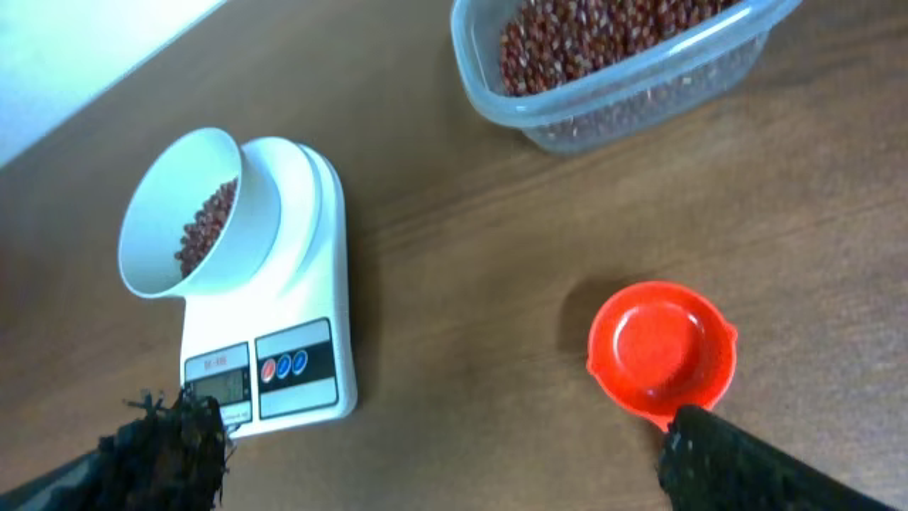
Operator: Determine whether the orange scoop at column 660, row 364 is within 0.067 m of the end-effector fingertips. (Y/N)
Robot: N
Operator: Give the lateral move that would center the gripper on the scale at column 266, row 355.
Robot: 0.128 m left
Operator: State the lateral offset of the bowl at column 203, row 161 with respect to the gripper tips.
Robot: 0.185 m left
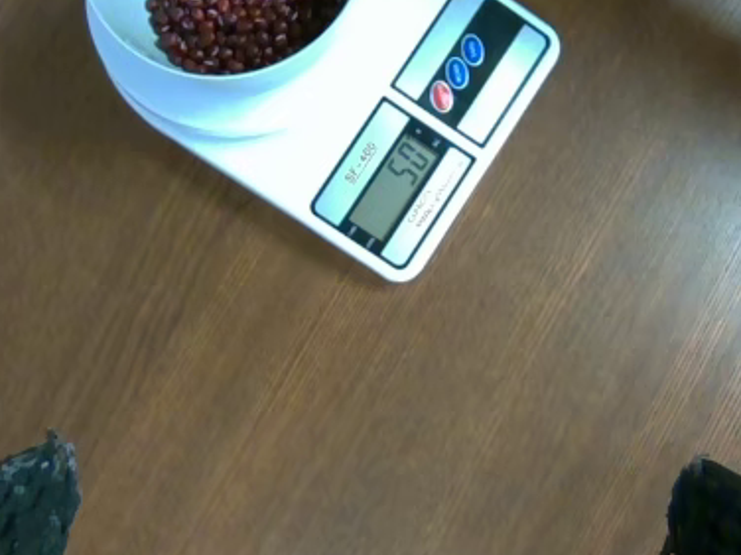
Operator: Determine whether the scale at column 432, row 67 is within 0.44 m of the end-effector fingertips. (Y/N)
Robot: Y
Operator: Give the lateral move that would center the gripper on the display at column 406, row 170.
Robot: 0.012 m right
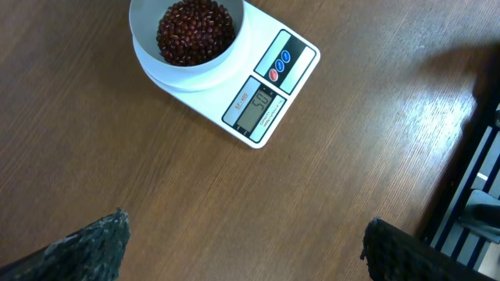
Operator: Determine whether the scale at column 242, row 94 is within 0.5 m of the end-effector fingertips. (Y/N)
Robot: Y
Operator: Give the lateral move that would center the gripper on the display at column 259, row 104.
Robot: 0.012 m right
